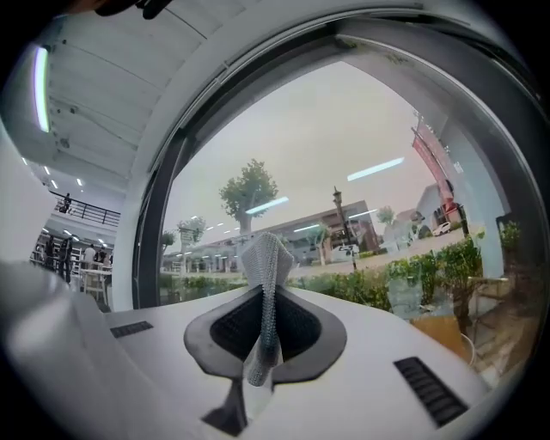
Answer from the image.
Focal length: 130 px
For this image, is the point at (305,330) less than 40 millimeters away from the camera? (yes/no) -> No
